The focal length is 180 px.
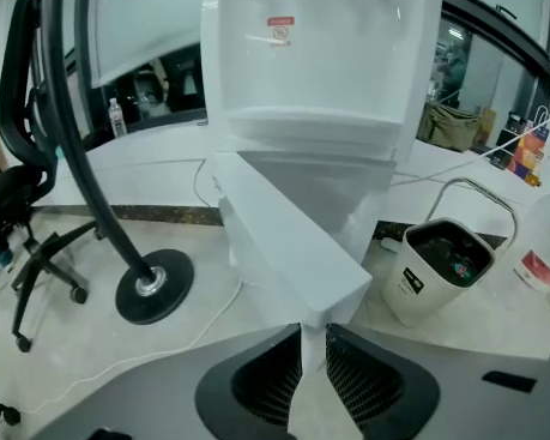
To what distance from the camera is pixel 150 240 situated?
0.741m

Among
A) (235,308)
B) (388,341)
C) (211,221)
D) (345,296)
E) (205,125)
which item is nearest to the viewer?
(388,341)

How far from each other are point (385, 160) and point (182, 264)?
64.7cm

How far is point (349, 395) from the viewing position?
0.230ft

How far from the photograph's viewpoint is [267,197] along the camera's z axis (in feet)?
0.531

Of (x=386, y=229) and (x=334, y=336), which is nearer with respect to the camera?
(x=334, y=336)

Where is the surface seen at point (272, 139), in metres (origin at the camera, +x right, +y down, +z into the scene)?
(-0.006, -0.110, 0.241)

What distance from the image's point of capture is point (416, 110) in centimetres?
17.7

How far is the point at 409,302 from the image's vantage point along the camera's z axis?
33.2 centimetres

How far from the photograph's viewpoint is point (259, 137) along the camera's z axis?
242mm

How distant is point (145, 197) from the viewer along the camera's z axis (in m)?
0.773

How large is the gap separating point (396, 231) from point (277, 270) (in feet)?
2.205

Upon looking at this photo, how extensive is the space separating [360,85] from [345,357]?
11.72 inches

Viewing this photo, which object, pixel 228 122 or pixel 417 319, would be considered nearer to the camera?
pixel 228 122

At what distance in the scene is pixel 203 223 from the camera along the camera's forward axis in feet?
2.582

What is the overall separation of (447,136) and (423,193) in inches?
9.53

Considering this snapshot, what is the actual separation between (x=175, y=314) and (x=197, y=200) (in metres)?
0.427

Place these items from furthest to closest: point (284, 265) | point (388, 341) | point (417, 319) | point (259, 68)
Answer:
1. point (417, 319)
2. point (259, 68)
3. point (284, 265)
4. point (388, 341)

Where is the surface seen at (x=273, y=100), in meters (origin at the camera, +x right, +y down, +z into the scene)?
(-0.007, -0.170, 0.236)

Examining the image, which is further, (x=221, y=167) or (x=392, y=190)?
(x=392, y=190)

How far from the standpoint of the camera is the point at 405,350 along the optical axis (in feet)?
0.174

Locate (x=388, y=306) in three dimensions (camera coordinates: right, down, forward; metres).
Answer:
(0.318, 0.248, 0.415)

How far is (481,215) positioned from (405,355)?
34.51 inches
